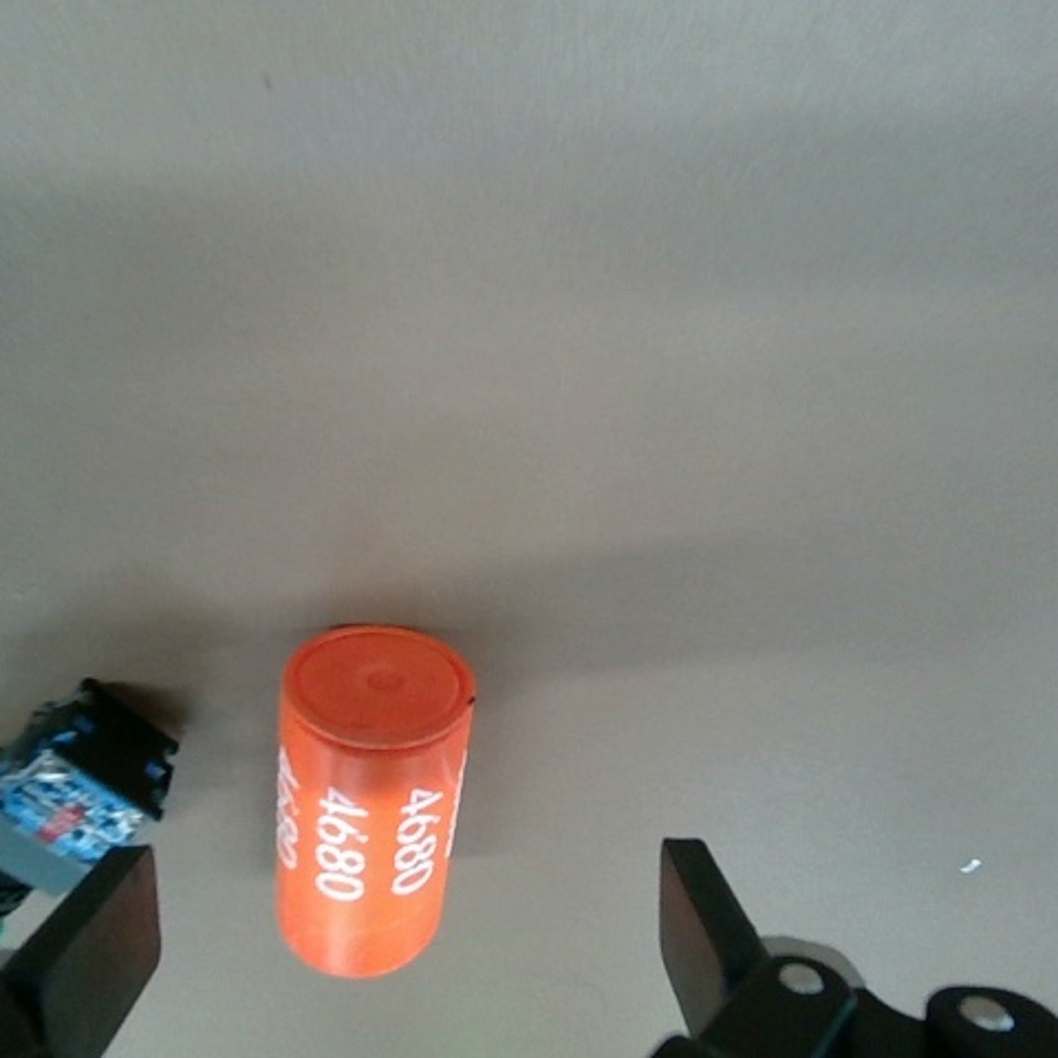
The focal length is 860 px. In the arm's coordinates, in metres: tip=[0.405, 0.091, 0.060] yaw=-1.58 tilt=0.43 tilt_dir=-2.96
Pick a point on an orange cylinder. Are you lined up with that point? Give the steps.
Orange cylinder: pixel (375, 704)
Spot straight below the gripper: (408, 755)
Gap right in the image ≈ -0.007 m
Gap up in the image ≈ 0.005 m
Image right, in the arm's axes = (cos(yaw), sin(yaw)) = (cos(-1.58), sin(-1.58)) = (-0.009, -1.000)
Image up, in the arm's axes = (-sin(yaw), cos(yaw)) = (1.000, -0.009)
Move = gap right × image right + gap up × image up = -0.007 × (-0.009, -1.000) + 0.005 × (1.000, -0.009) = (0.005, 0.007) m
New position = tip + move = (0.405, 0.091) + (0.005, 0.007) = (0.410, 0.098) m
Distance to move = √(0.005² + 0.007²) = 0.009 m
Lined up (within 0.02 m)? 0.009 < 0.02, so yes
